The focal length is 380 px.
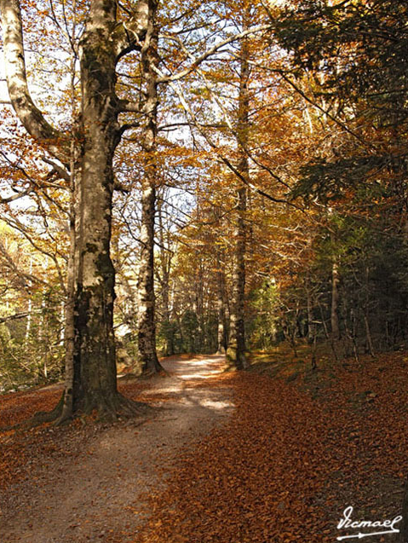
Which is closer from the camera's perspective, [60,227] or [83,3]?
[83,3]

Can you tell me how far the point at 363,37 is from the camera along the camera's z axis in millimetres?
4202

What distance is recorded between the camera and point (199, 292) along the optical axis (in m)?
29.1

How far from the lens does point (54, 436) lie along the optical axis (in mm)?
6806

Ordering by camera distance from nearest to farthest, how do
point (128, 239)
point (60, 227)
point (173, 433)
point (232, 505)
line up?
point (232, 505) → point (173, 433) → point (60, 227) → point (128, 239)

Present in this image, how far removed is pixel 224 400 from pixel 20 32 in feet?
30.5

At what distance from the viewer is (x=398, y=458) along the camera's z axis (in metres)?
4.97

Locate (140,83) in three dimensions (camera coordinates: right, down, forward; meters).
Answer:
(-2.27, -6.71, 13.38)

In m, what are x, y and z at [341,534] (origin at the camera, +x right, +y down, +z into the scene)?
(1.28, 2.45, 3.50)

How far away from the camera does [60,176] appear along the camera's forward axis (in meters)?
8.50

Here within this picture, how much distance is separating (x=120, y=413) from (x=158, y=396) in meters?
2.24

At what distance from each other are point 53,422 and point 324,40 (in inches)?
301

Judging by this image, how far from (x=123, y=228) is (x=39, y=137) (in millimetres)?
8671

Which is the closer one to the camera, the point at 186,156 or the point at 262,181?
the point at 186,156

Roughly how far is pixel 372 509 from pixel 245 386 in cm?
705

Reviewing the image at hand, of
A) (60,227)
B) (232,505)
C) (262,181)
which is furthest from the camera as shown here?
(60,227)

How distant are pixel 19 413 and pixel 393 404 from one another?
8270 millimetres

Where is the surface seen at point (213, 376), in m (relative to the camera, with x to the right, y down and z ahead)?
(0.33, 3.69, 13.24)

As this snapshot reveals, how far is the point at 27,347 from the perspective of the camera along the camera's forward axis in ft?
42.4

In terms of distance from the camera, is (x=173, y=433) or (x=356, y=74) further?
(x=173, y=433)

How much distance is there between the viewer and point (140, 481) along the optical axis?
17.6 feet

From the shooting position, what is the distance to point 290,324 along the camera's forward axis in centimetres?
1766

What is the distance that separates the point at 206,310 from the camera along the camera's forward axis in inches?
1245
